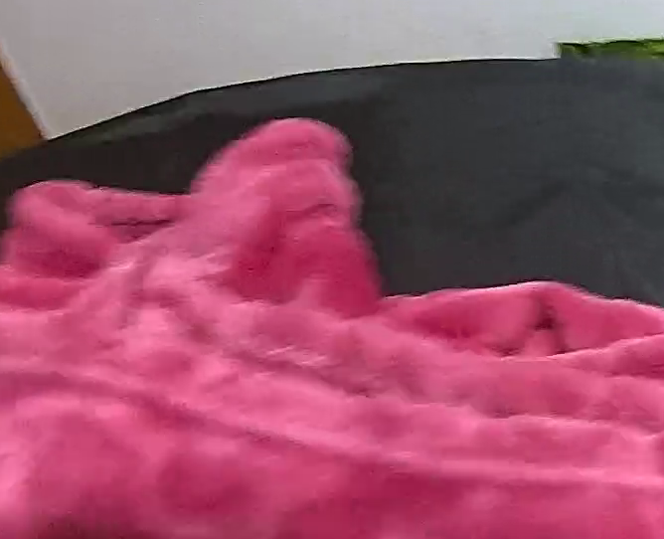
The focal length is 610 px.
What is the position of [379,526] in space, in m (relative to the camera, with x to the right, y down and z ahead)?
(0.008, 0.049, 0.109)

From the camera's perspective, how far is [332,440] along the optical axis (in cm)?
11.9

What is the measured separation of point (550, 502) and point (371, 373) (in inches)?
1.91

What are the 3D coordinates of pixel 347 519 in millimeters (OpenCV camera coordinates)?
(2, 48, 111)

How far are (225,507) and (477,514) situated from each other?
51mm

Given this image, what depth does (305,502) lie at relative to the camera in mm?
114

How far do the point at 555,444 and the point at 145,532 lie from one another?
0.086 meters

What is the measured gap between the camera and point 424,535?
0.107 metres

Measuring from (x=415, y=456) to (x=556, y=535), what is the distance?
3.1 cm

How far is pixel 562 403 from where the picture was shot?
12.2 centimetres

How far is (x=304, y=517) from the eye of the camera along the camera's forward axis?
113 mm

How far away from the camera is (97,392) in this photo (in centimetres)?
13.0

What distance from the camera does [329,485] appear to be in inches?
4.53

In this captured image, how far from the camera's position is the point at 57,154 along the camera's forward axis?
0.299 m

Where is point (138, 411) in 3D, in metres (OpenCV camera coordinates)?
(-0.043, 0.029, 0.127)

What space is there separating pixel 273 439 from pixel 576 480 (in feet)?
0.201

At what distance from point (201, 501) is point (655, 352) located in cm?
10.7

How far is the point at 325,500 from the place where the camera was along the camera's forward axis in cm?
11.4
